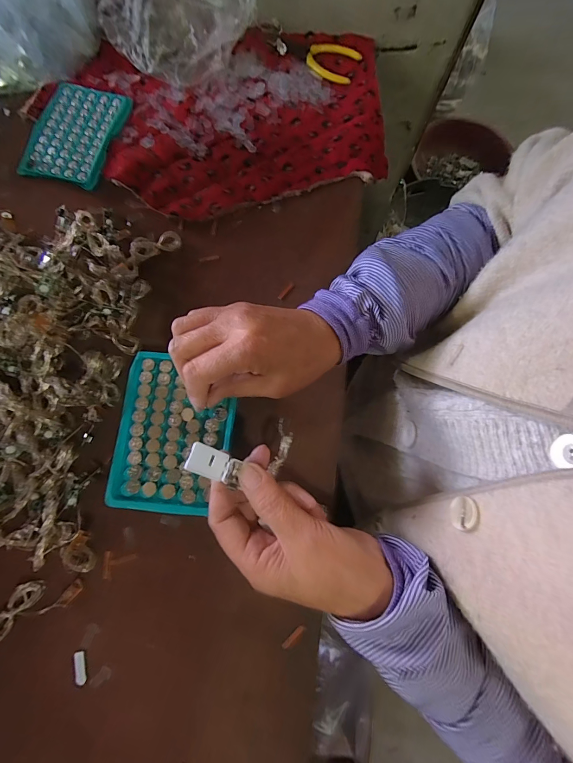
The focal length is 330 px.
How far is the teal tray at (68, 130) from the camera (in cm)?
37.7
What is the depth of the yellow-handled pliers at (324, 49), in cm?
40.9
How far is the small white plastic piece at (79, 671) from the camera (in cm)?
27.3
